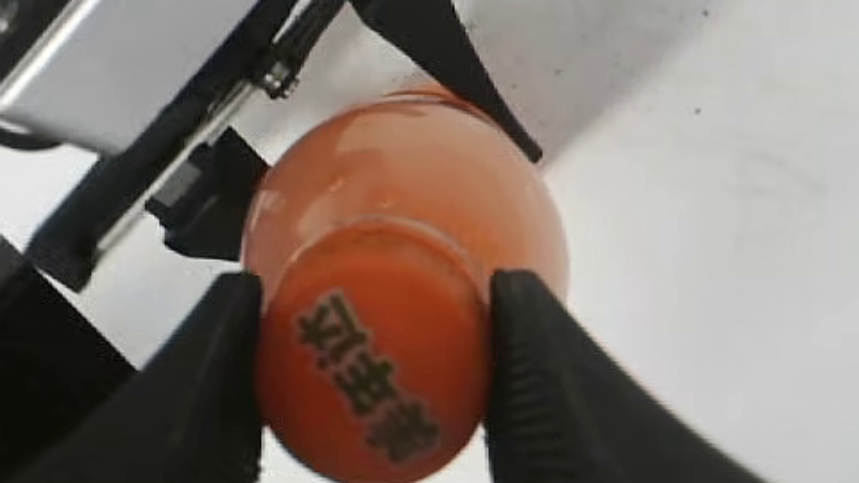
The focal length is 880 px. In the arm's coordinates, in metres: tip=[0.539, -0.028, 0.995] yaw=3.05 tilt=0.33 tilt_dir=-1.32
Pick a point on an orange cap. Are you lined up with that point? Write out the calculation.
Orange cap: at (378, 374)
Going straight down, the gripper lands at: (378, 340)
Offset right in the picture ≈ 0.002 m
Offset up in the picture ≈ 0.002 m
Picture right, in the arm's axes = (cos(yaw), sin(yaw)) = (cos(3.05), sin(3.05)) = (-0.996, 0.091)
Picture up, in the arm's axes = (-sin(yaw), cos(yaw)) = (-0.091, -0.996)
Move = offset right · picture right + offset up · picture up = 0.002 · (-0.996, 0.091) + 0.002 · (-0.091, -0.996) = (-0.002, -0.002) m
Goal = tip + move = (0.539, -0.028) + (-0.002, -0.002) = (0.537, -0.030) m
Length of the move = √((-0.002)² + (-0.002)²) = 0.003 m
Lined up (within 0.02 m)? 0.003 < 0.02, so yes
